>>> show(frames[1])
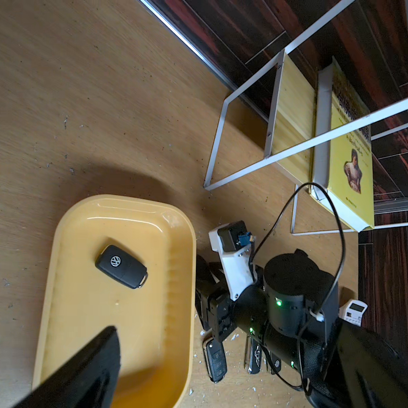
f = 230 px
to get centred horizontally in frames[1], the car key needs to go right.
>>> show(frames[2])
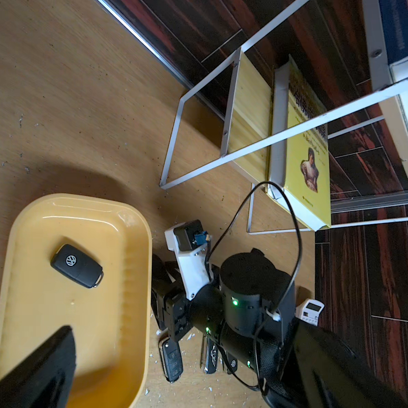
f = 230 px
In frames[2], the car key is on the left.
